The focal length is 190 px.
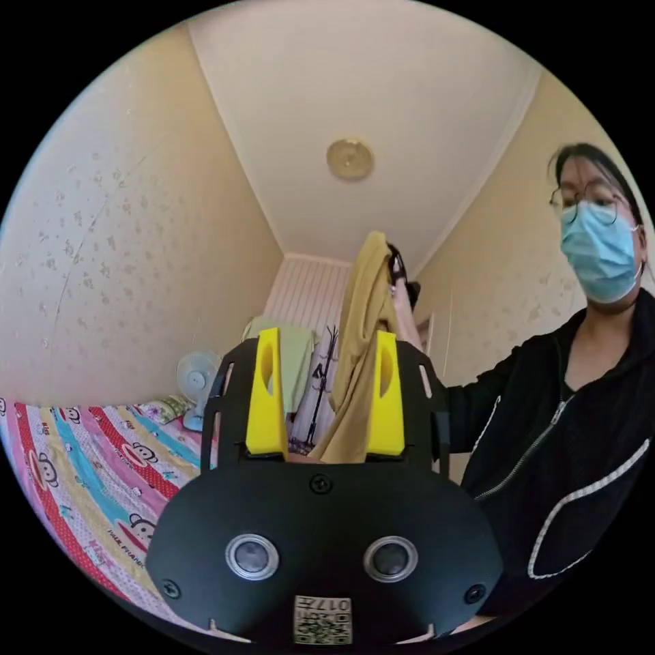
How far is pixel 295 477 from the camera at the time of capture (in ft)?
0.154

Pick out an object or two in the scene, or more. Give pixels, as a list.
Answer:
- colourful cartoon-print sheet (89, 477)
- strip (398, 263)
- coat stand (323, 382)
- black zip jacket (566, 443)
- yellow jacket (365, 321)
- small fan (196, 379)
